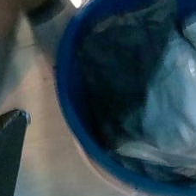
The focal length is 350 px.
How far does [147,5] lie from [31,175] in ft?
1.18

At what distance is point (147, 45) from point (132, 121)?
0.416ft

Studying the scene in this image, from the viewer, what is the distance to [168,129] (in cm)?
52.8

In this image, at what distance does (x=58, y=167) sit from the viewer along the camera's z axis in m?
0.64

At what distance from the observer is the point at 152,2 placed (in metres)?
0.47

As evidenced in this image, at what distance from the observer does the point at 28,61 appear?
692mm

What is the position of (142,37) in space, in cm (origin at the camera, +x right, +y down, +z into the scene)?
(6.0, -8.2, 46.8)

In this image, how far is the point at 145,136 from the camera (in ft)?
1.77

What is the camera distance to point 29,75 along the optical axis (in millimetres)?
684

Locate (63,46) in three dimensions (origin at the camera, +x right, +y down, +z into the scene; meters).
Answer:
(-0.045, -0.067, 0.454)

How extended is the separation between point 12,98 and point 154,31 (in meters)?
0.33

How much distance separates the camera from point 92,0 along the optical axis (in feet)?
1.44

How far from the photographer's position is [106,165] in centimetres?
40.0

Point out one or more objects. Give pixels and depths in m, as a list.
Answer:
- black bag (115, 66): 0.490 m
